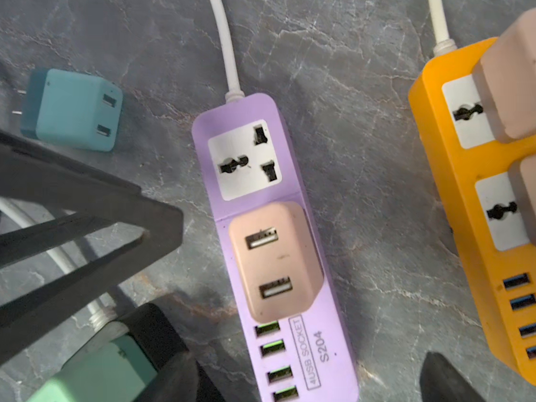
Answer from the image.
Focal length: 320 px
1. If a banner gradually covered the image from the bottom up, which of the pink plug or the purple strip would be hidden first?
the purple strip
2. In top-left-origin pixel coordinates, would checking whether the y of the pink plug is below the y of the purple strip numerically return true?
yes
